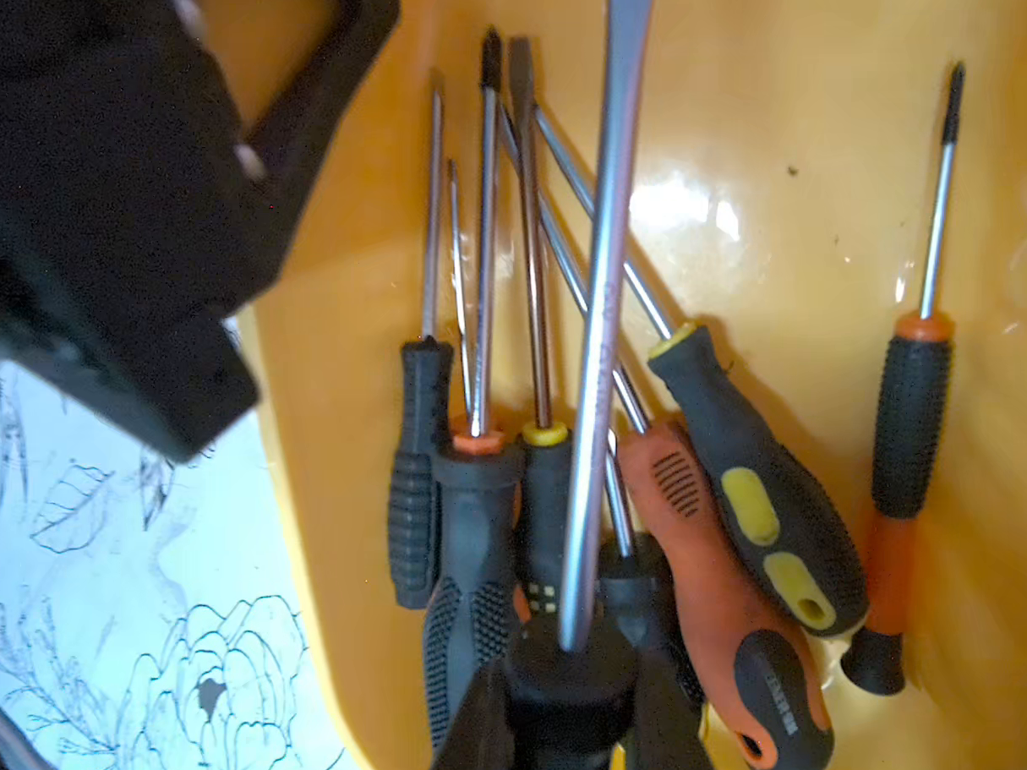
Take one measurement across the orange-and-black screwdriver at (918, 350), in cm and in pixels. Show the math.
Real span ≈ 14.4 cm
Endpoints: (869, 692), (961, 63)
Span in the image = √((961 - 869)² + (692 - 63)²) = 636 px
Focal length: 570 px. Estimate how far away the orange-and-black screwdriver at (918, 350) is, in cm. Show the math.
Distance = focal length · real span / span in the image = 570 · 14.4 / 636 = 12.9 cm
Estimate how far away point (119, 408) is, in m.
0.076
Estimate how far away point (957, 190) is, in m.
0.127
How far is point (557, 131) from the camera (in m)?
0.156
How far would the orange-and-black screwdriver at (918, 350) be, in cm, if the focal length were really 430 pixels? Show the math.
Distance = focal length · real span / span in the image = 430 · 14.4 / 636 = 9.7 cm
